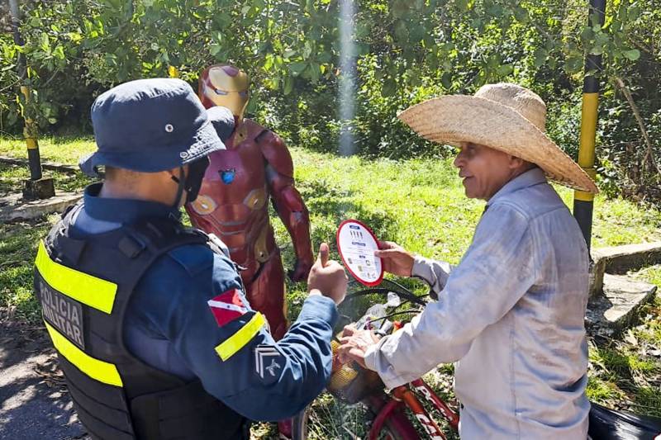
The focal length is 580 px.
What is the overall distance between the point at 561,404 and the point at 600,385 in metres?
2.11

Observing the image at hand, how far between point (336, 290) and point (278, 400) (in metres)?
0.41

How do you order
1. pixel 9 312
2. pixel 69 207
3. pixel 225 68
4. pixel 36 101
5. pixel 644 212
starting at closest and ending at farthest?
pixel 69 207 < pixel 225 68 < pixel 36 101 < pixel 9 312 < pixel 644 212

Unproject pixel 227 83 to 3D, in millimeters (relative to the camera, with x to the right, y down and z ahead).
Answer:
(-472, -626, 2658)

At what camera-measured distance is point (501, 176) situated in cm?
163

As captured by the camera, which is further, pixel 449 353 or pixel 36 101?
pixel 36 101

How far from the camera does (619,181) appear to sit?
24.3 feet

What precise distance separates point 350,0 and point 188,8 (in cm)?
77

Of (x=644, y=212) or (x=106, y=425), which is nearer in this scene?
(x=106, y=425)

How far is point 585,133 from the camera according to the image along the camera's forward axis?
3.61 metres

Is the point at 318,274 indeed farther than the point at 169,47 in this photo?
No

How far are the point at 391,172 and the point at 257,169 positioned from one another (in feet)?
21.8

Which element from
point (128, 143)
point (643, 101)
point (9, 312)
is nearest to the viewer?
point (128, 143)

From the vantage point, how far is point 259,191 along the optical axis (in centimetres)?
279

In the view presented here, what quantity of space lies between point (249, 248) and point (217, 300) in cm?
157

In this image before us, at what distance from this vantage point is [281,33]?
265 cm

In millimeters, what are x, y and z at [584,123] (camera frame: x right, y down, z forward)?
(1582, -602, 3605)

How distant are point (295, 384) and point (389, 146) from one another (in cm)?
995

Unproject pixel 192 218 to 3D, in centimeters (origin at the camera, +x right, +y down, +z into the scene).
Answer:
(-66, -1, 280)

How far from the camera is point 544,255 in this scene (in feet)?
4.77

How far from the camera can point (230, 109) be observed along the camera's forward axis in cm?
268

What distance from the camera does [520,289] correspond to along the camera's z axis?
1455mm

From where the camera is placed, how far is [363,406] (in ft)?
7.56
